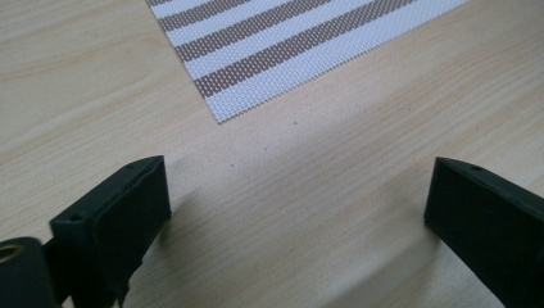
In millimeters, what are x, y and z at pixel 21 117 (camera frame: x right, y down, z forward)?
(-108, -16, 119)

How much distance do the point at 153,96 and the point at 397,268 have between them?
11.6 centimetres

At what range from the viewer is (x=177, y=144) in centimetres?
11.1

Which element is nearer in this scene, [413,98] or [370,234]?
[370,234]

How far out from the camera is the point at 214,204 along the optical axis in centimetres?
10.1

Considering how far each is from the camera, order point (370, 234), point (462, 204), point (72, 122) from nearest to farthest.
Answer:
1. point (462, 204)
2. point (370, 234)
3. point (72, 122)

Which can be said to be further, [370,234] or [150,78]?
[150,78]

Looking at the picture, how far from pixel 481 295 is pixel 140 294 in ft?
0.35

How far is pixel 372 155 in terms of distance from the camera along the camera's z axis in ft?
0.35

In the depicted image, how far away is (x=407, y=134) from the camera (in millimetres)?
111

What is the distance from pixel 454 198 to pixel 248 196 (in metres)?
0.06

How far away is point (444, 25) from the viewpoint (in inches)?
5.37

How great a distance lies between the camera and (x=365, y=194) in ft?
0.33

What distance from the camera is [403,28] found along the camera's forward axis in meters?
0.14

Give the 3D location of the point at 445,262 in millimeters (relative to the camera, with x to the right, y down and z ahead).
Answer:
(57, 36, 91)

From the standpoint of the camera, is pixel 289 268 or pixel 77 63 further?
pixel 77 63

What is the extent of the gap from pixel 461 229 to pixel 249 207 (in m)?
0.06

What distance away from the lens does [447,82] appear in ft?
0.40

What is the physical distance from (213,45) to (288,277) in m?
0.11

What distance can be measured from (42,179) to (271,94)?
0.10m

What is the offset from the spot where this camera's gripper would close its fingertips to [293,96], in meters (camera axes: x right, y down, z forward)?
(0.000, -0.032, 0.006)

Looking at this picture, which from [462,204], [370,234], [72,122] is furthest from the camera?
[72,122]

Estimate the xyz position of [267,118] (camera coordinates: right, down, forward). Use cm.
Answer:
(-0.2, -1.5, 11.6)

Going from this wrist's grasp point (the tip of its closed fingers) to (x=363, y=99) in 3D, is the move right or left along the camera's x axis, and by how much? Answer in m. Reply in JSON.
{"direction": "right", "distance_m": 0.030}

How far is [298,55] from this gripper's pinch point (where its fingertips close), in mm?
55

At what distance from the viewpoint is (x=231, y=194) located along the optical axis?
0.10 m

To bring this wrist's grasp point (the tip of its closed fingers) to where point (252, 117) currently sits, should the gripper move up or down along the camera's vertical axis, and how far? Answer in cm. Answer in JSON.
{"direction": "up", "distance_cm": 2.3}
